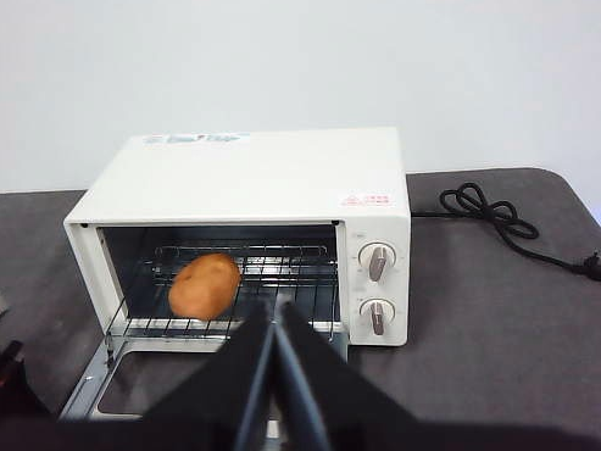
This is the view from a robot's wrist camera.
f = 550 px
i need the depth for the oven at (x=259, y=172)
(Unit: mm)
roughly 631 mm
